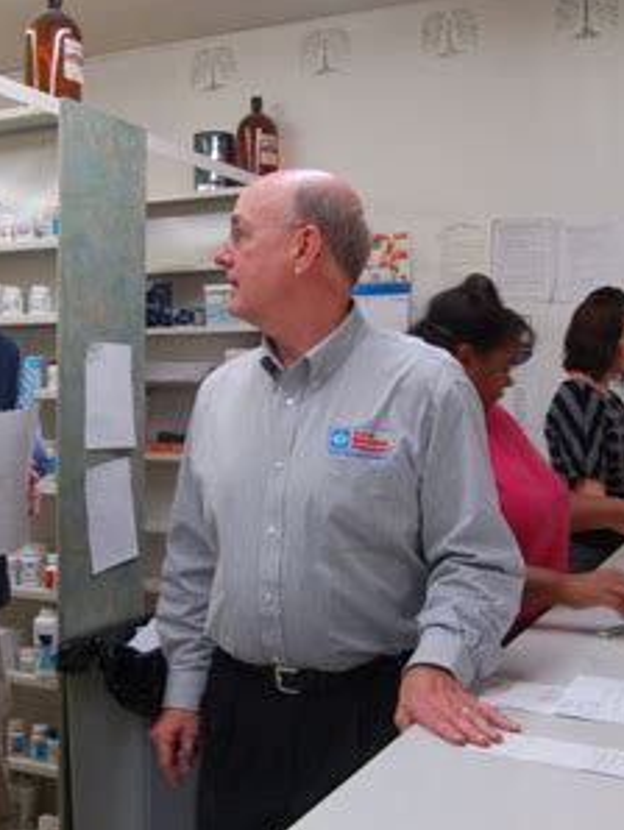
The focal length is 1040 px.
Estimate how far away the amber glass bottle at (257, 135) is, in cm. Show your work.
Endpoints: (255, 94), (259, 175)
True span ~ 34.0 cm
Apparent span = sqrt((259 - 255)**2 + (175 - 94)**2) = 81 px
Depth = focal length * true span / apparent span = 1040 * 34.0 / 81 = 436.5 cm
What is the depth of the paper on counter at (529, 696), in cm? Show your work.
Endpoints: (485, 694), (560, 700)
True span ~ 11.6 cm
Apparent span = sqrt((560 - 485)**2 + (700 - 694)**2) = 75 px
Depth = focal length * true span / apparent span = 1040 * 11.6 / 75 = 160.9 cm
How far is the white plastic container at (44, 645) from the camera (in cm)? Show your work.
Endpoints: (45, 607), (45, 675)
True span ~ 18.3 cm
Apparent span = 675 - 607 = 68 px
Depth = focal length * true span / apparent span = 1040 * 18.3 / 68 = 279.9 cm
